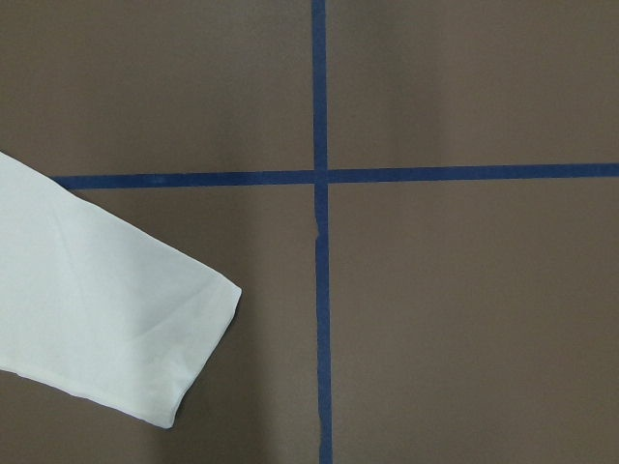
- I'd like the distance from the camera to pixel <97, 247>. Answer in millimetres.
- 333 millimetres or so.
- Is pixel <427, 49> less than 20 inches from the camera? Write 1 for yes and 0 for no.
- 1
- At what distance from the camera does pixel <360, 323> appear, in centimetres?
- Approximately 33.6 centimetres.
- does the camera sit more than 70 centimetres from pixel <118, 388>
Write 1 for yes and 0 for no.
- 0
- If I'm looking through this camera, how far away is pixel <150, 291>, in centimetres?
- Maybe 33.4 centimetres.
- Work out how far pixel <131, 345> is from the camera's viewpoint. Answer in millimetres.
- It's roughly 335 millimetres from the lens.
